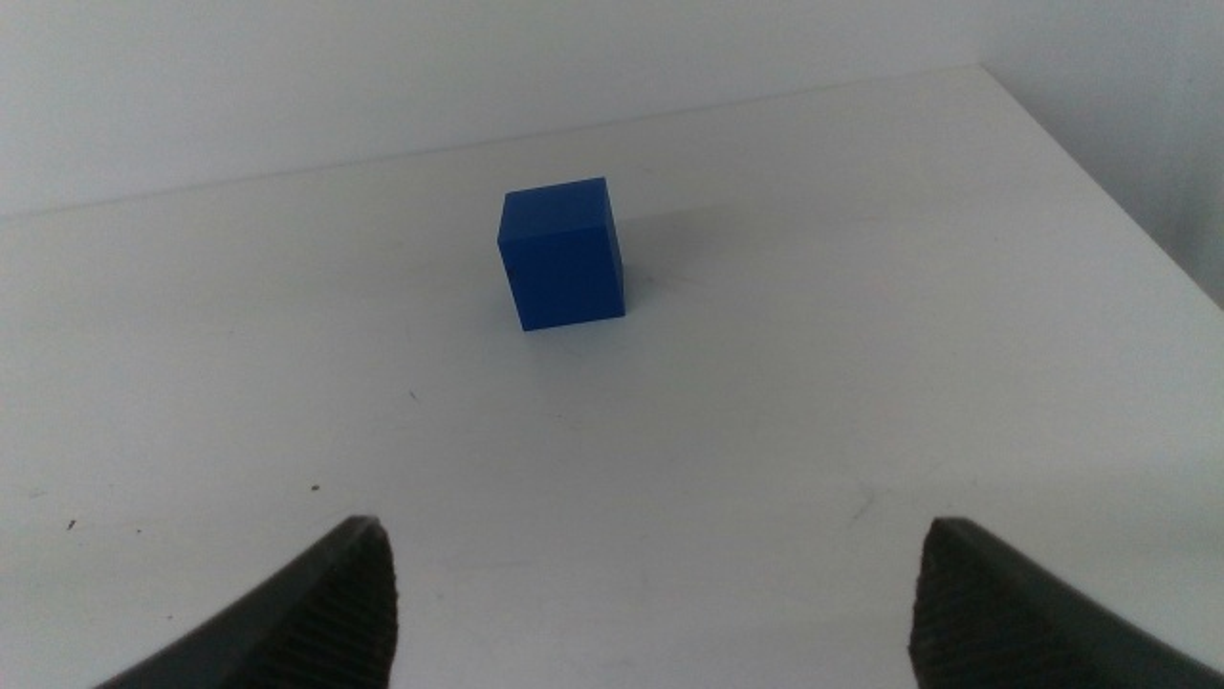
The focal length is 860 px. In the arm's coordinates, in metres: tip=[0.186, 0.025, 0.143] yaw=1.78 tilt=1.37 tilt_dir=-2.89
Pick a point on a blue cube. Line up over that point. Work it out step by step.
Blue cube: at (563, 251)
Spot straight below the gripper: below the image
Offset right in the image: about -0.046 m
Offset up in the image: about 0.276 m
Image right, in the arm's axes = (cos(yaw), sin(yaw)) = (cos(1.78), sin(1.78)) = (-0.208, 0.978)
Image up, in the arm's axes = (-sin(yaw), cos(yaw)) = (-0.978, -0.208)
Move = offset right * image right + offset up * image up = -0.046 * (-0.208, 0.978) + 0.276 * (-0.978, -0.208) = (-0.260, -0.102) m
New position = tip + move = (0.186, 0.025) + (-0.260, -0.102) = (-0.074, -0.077) m
Distance to move = sqrt((-0.260)^2 + (-0.102)^2) = 0.279 m
Lined up to begin with (within 0.02 m)? 0.279 >= 0.02, so no
